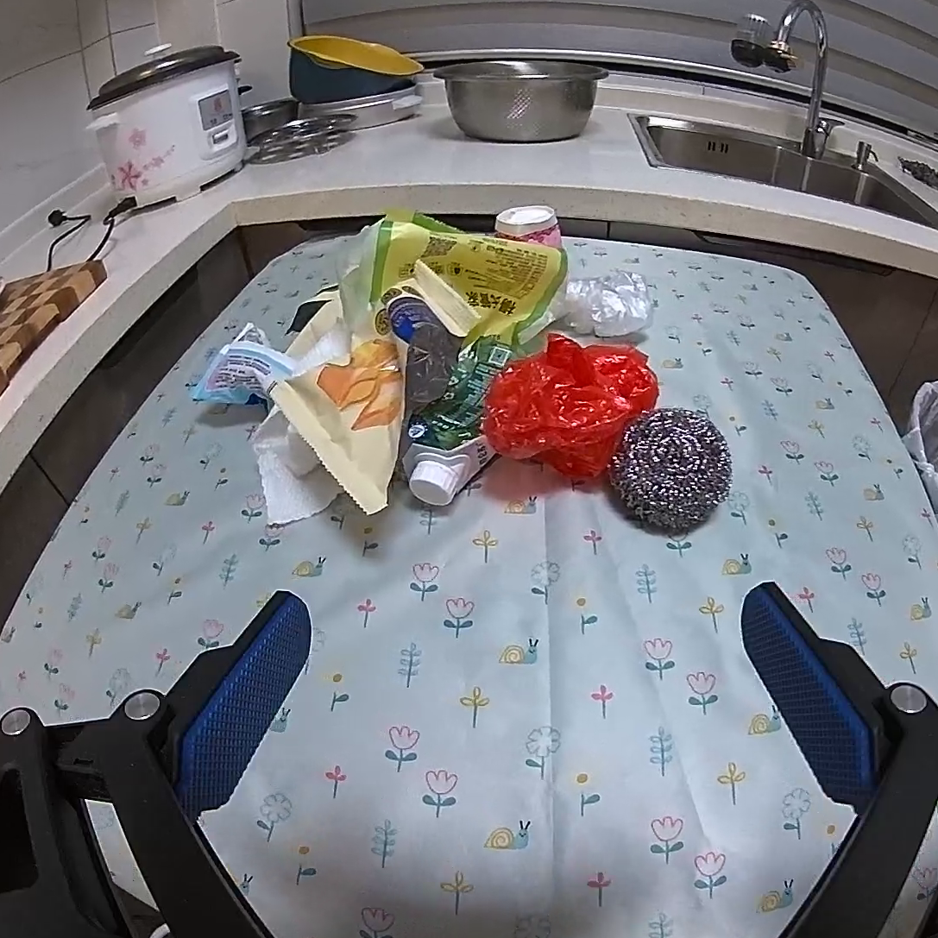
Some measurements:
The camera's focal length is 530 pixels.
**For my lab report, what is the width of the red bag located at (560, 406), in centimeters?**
8.1cm

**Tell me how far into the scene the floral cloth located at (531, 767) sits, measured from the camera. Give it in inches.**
8.5in

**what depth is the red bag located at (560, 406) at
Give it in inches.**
11.4in

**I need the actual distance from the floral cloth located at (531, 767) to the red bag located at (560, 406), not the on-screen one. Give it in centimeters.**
18.8cm

